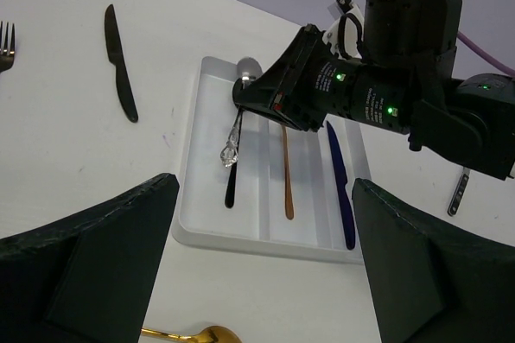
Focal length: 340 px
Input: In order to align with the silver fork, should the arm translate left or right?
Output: left
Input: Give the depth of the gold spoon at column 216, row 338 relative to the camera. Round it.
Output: 31 cm
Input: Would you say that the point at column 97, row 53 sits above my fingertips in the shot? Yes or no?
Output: yes
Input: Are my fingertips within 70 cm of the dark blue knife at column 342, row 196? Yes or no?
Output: yes
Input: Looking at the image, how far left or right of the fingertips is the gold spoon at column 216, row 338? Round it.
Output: 5 cm to the left
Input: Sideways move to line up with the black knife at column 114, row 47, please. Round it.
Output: 22 cm to the left
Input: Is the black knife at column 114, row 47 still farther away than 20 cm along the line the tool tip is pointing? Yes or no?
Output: yes
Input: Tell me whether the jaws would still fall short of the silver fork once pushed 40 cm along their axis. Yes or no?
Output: no
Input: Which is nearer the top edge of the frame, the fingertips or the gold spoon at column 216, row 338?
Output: the fingertips
